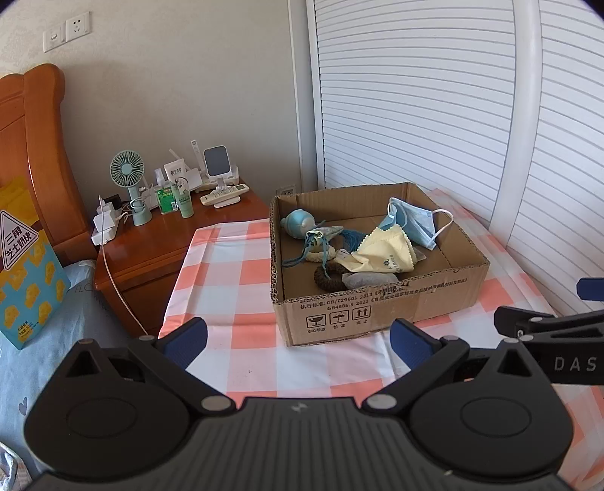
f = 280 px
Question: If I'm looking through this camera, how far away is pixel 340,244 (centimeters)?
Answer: 44.0

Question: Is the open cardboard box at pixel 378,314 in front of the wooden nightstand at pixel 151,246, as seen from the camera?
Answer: yep

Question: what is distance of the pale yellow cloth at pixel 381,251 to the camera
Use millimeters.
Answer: 371

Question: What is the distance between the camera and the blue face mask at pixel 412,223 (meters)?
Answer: 0.406

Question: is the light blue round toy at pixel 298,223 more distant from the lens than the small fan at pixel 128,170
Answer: nope

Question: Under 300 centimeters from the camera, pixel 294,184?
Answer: yep

